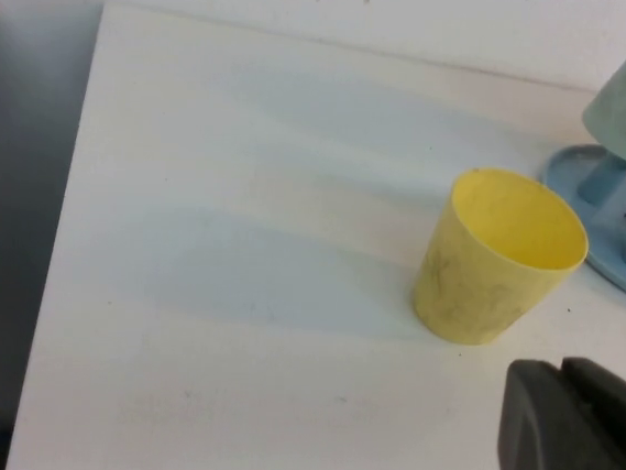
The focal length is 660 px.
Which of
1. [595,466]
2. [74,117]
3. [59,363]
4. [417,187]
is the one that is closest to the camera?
[595,466]

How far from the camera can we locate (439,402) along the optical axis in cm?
36.7

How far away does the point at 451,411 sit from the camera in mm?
365

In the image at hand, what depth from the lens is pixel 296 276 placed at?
402 mm

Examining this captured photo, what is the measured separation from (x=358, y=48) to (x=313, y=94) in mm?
91

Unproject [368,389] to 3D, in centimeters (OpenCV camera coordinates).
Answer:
(3.0, 8.4, 36.1)

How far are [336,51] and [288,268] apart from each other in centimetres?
25.9

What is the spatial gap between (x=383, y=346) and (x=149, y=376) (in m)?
0.13

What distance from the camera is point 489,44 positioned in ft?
1.99

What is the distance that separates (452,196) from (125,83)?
262mm

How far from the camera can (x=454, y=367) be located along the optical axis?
38.6 centimetres

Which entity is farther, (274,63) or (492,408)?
(274,63)

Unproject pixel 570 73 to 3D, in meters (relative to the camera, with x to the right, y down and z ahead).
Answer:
(0.241, -0.152, 0.636)

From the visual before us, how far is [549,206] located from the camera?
381 millimetres

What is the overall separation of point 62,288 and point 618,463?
32.4cm

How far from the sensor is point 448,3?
572 mm

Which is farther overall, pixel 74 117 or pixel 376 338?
pixel 74 117

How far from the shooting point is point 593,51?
621 millimetres

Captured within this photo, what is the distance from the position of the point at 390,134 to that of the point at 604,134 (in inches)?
6.21

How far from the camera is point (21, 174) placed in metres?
0.67

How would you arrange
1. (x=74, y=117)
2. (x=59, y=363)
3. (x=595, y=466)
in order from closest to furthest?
(x=595, y=466)
(x=59, y=363)
(x=74, y=117)

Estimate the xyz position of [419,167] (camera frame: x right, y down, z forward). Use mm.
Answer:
(81, -51, 506)

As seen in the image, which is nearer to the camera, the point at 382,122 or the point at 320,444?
the point at 320,444
